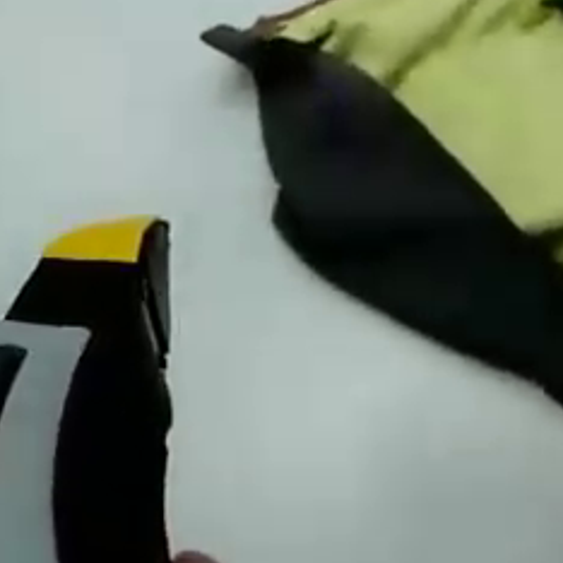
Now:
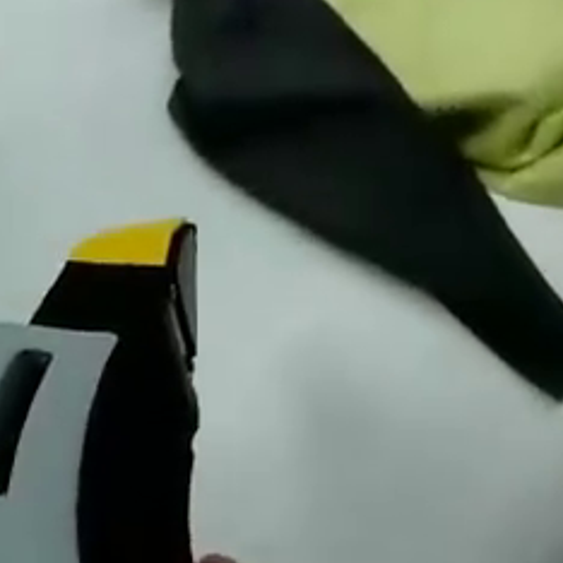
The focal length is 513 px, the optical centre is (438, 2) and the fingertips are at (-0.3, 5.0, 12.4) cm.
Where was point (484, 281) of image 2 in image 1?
out of view
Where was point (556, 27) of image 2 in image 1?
out of view
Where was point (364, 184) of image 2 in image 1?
[470, 293]
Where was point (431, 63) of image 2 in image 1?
[523, 179]
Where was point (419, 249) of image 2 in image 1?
[512, 338]
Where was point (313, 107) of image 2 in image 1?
[417, 226]
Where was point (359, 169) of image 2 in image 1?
[465, 281]
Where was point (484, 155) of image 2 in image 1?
out of view
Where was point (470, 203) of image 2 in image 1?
[558, 294]
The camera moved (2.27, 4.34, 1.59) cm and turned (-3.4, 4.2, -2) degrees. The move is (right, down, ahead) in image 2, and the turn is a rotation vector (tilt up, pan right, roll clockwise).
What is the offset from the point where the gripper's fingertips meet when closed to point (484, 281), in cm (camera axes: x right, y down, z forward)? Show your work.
Same point in image 1: out of view, so can't triangulate
Depth ≈ 15.3 cm
Right of the camera ≈ 1.5 cm
Down from the camera ≈ 9.4 cm
From the fingertips = (right, down, depth) − fingertips = (1.5, 9.4, 15.3) − (-0.3, 5.0, 12.4) = (1.8, 4.4, 2.9) cm
Between the fingers? no
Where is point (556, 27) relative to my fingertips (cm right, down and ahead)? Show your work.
Same point in image 1: out of view, so can't triangulate
Depth ≈ 25.7 cm
Right of the camera ≈ 6.1 cm
Down from the camera ≈ 1.3 cm
From the fingertips = (right, down, depth) − fingertips = (6.1, 1.3, 25.7) − (-0.3, 5.0, 12.4) = (6.4, -3.7, 13.3) cm
Between the fingers? no
